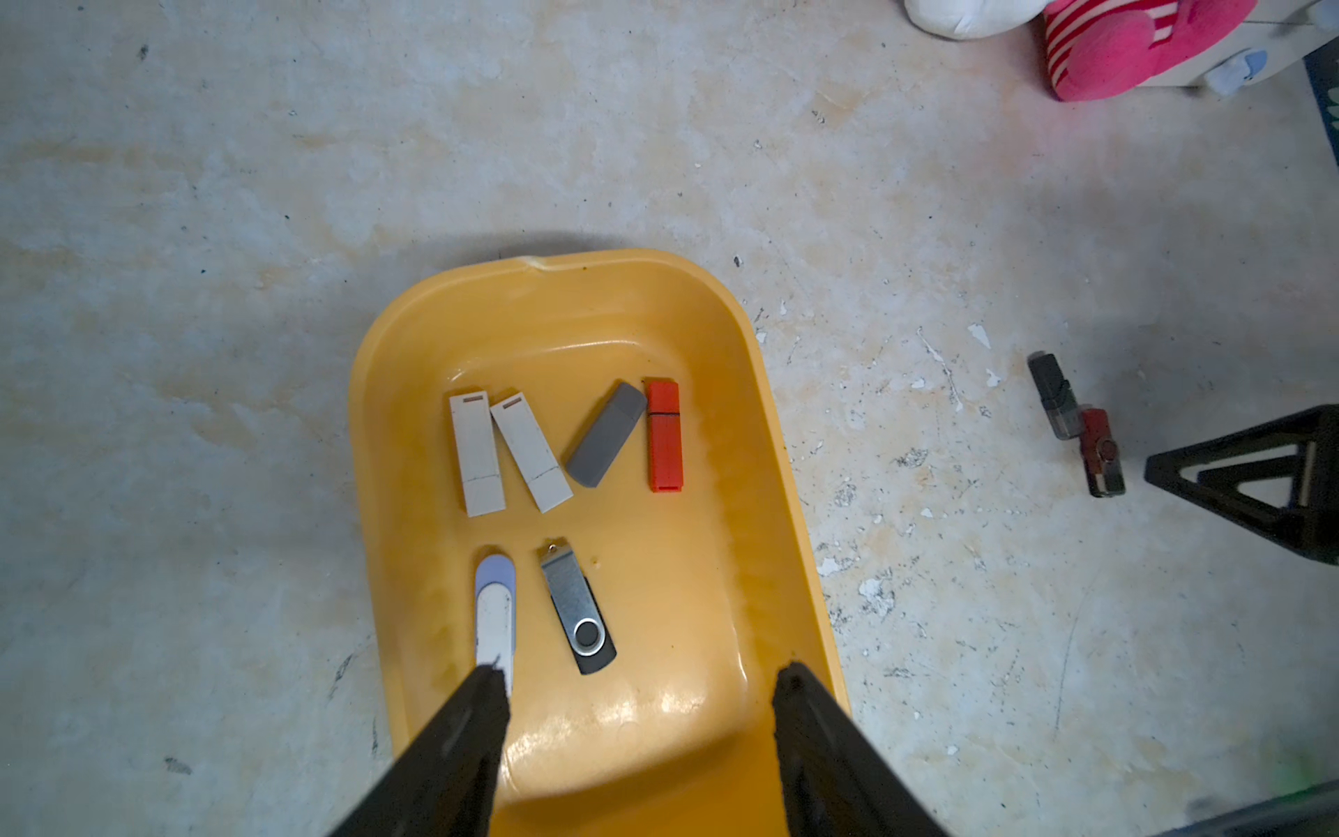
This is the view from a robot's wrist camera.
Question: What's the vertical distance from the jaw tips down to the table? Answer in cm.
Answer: 14.6 cm

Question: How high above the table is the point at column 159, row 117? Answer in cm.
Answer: 0.0 cm

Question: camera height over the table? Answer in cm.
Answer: 24.7 cm

